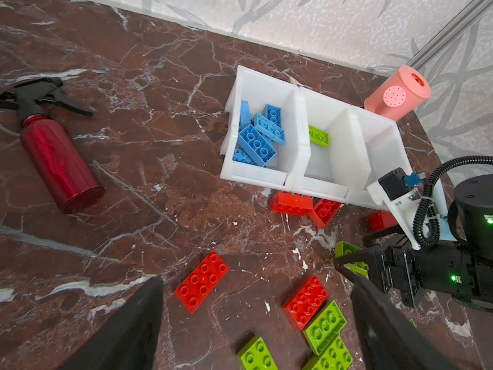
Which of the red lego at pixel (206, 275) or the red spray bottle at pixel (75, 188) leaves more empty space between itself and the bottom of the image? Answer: the red spray bottle
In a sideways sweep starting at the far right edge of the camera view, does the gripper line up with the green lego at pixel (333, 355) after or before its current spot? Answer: before
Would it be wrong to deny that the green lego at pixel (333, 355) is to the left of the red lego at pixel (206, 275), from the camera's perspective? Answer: no
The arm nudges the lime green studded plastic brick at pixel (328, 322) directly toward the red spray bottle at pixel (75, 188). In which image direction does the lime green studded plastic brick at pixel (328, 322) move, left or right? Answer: left
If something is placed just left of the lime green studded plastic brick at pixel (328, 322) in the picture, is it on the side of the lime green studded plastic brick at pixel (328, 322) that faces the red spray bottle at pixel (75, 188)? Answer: yes
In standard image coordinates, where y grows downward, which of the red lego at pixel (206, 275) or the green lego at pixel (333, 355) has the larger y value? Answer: the green lego
